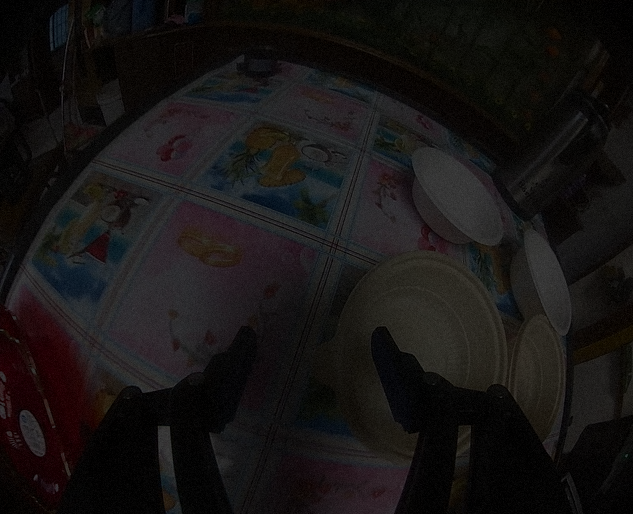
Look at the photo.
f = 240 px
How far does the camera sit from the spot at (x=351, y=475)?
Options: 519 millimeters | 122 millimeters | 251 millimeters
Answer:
122 millimeters
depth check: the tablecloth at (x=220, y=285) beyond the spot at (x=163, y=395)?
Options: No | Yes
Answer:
Yes
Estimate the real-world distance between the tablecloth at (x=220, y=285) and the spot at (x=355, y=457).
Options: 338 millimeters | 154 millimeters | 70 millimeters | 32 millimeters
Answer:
154 millimeters
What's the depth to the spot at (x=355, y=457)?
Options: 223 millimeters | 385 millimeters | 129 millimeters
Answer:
129 millimeters
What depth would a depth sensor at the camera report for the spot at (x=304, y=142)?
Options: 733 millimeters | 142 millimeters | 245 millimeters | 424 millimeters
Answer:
245 millimeters
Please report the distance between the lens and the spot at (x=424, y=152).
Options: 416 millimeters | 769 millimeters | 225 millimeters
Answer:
225 millimeters
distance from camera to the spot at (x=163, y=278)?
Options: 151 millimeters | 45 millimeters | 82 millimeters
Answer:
151 millimeters
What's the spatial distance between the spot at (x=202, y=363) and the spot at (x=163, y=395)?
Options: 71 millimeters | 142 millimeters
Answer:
71 millimeters
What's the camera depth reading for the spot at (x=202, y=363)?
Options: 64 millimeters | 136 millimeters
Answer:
136 millimeters
